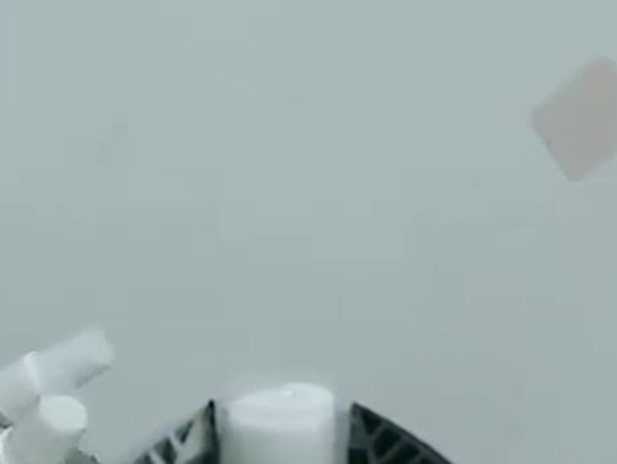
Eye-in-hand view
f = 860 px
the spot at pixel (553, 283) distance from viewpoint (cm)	55
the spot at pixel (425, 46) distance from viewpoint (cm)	49
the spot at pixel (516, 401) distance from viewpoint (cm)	58
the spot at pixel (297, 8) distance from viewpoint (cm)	47
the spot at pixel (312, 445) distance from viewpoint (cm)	13
